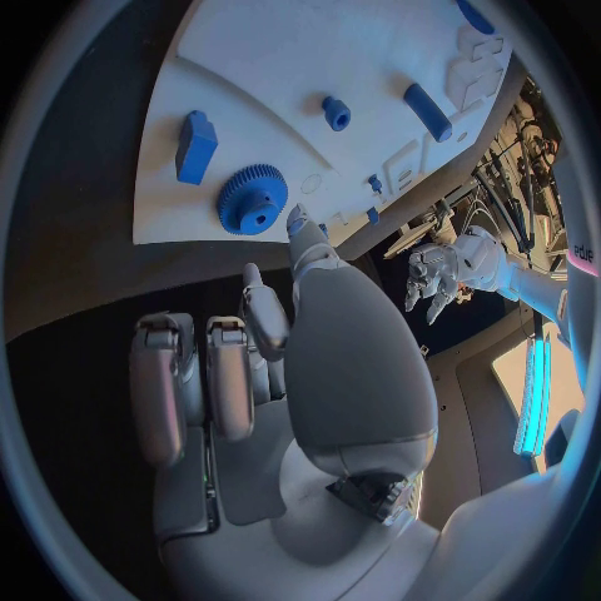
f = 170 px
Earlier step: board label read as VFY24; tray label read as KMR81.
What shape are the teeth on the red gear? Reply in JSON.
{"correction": "The gear is blue, not red", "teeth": "small and narrow, around the rim"}
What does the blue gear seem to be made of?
It seems to be made of plastic.
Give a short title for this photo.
Robot hand beside a parts board
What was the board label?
The board label was read as VFY24.
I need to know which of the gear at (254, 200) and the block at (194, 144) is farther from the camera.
That's the gear.
